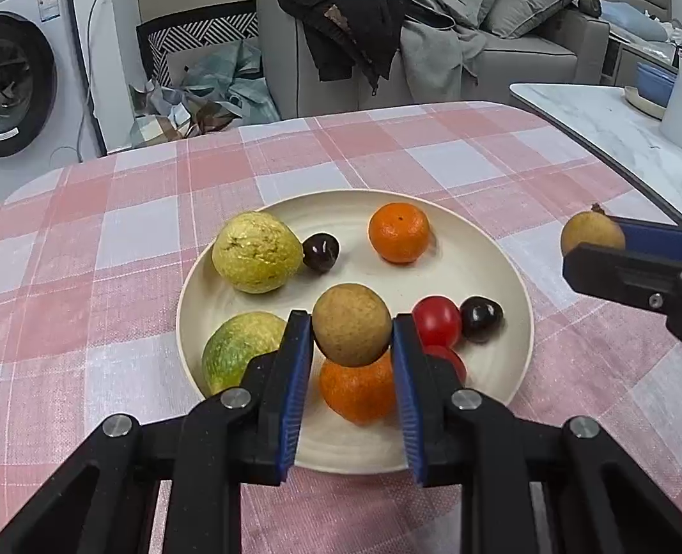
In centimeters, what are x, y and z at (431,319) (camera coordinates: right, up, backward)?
(4.6, -2.3, -19.8)

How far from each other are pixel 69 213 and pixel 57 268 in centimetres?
7.8

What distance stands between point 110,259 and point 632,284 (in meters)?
0.315

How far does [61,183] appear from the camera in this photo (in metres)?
0.337

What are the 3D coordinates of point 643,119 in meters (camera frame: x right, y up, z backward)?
(0.776, 0.370, -0.720)

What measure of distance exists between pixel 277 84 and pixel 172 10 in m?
0.639

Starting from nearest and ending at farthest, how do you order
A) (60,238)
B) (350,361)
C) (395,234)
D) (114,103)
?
(350,361)
(395,234)
(60,238)
(114,103)

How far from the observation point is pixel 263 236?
21.4 centimetres

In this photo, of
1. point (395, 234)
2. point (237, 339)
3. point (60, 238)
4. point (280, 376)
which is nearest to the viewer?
point (280, 376)

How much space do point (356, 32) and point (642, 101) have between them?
797mm

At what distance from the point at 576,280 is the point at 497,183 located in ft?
0.780

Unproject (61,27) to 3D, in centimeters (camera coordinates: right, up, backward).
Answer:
(-82.1, 67.4, -74.0)

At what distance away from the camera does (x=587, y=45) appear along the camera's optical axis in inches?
45.77

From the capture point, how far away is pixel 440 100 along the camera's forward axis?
107.7cm

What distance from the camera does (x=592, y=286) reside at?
117 millimetres

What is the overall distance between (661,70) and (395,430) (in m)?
1.192

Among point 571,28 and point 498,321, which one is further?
point 571,28

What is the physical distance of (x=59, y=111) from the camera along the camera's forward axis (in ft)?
2.983

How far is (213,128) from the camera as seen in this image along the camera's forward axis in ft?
4.028

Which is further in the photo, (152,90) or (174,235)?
(152,90)

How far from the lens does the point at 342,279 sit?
0.251 metres

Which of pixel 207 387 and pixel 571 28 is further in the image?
pixel 571 28

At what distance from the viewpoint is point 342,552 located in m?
0.143
